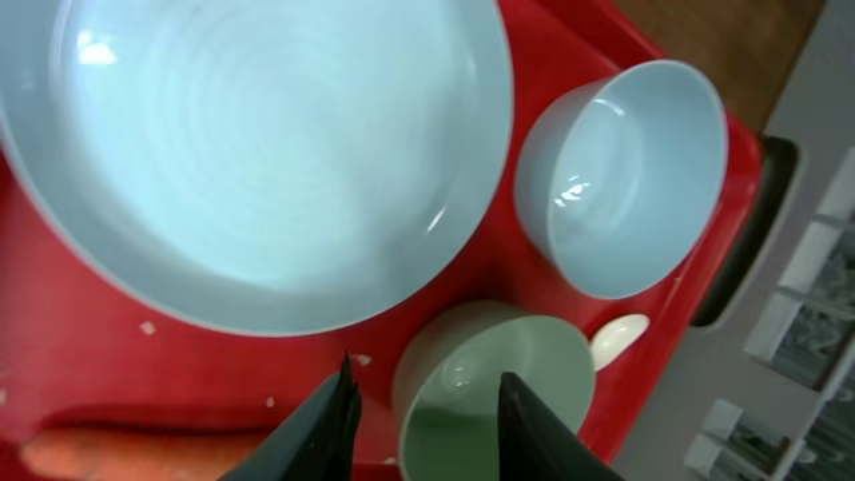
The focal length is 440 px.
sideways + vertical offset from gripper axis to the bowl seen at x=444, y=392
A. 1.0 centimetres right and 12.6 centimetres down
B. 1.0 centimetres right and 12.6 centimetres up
A.
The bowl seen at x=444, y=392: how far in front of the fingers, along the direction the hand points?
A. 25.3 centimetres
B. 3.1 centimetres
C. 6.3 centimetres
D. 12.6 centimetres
D.
